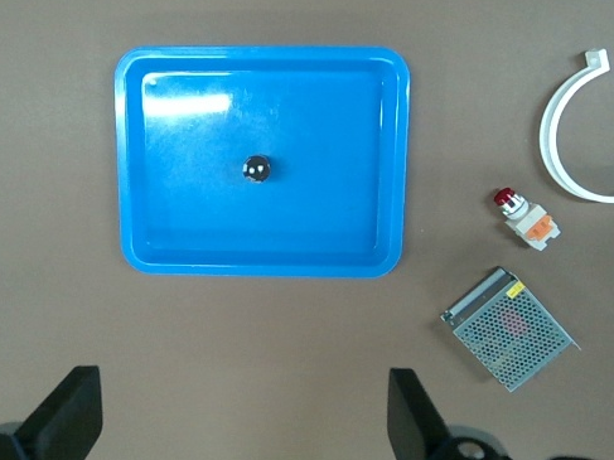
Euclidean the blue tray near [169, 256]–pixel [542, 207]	45.9 centimeters.
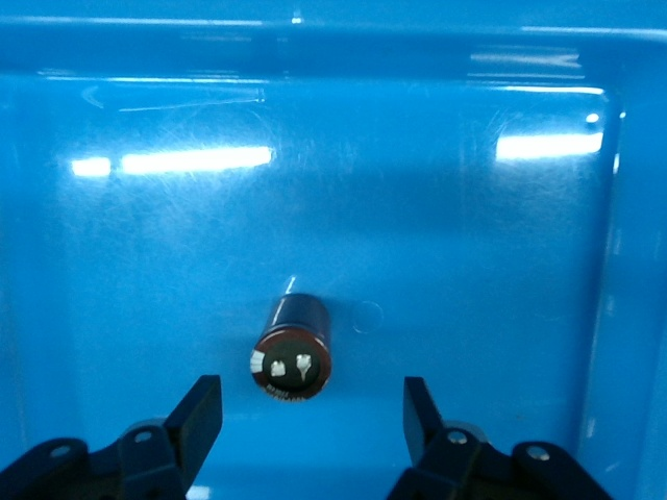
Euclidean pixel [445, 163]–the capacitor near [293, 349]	10.7 centimeters.
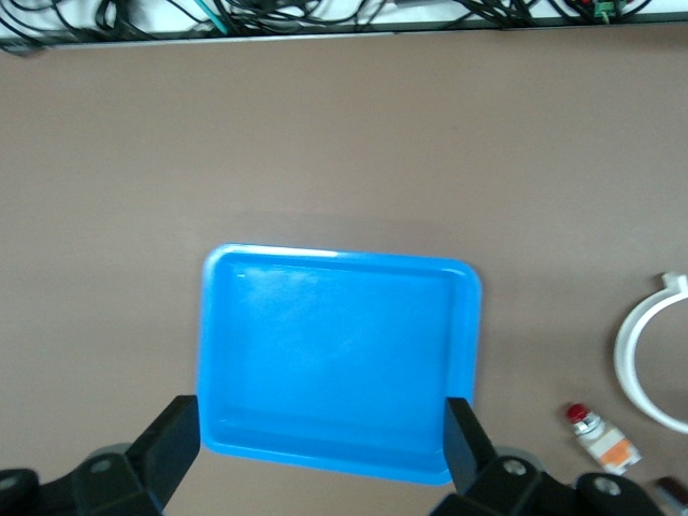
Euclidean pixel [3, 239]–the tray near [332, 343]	48.9 centimeters.
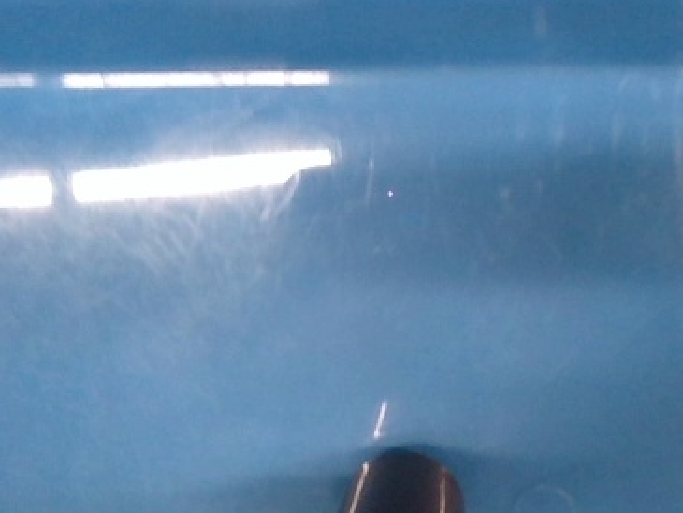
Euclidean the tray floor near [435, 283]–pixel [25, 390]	10.3 centimeters.
